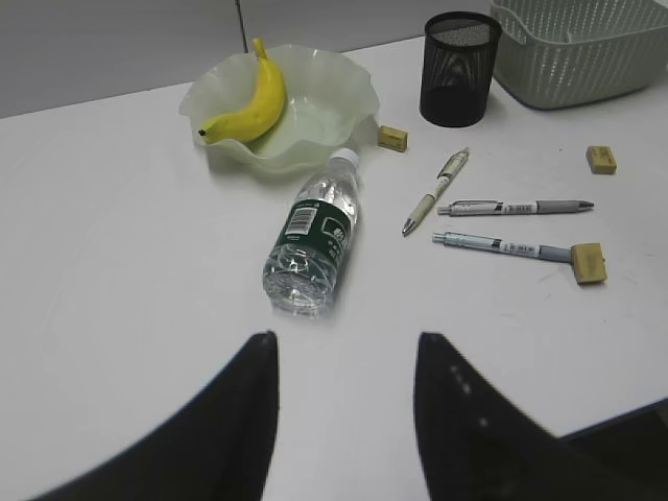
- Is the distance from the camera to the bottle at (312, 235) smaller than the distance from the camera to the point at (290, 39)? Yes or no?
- yes
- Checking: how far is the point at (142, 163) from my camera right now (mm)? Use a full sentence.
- The point at (142, 163) sits 582 mm from the camera.
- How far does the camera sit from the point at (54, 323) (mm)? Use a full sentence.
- The point at (54, 323) lies at roughly 436 mm from the camera.
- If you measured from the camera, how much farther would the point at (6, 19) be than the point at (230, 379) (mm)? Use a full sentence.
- Measured from the camera, the point at (6, 19) sits behind the point at (230, 379) by 488 mm.
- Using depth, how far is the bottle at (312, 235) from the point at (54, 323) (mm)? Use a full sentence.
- The 3D distance between the bottle at (312, 235) and the point at (54, 323) comes to 231 mm.
